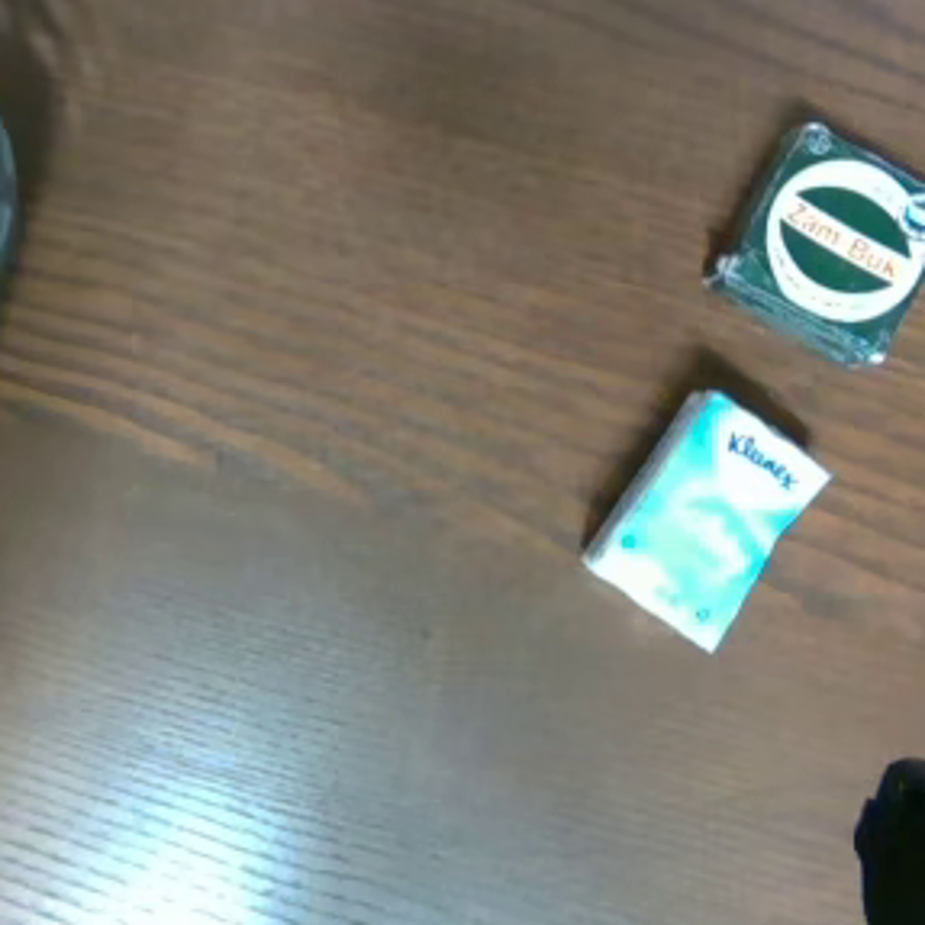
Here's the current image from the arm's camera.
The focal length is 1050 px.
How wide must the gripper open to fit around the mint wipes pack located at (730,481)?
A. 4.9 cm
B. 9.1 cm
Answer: A
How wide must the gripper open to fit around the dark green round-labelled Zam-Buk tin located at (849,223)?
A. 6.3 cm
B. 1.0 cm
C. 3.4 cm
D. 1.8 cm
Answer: A
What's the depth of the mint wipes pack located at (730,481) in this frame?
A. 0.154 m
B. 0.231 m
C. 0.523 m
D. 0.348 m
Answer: D
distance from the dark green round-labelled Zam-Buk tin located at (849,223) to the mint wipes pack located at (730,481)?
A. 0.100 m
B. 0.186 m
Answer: A
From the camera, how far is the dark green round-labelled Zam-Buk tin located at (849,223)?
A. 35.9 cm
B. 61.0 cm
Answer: A
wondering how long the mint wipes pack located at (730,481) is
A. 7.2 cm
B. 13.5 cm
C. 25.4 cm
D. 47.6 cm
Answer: A
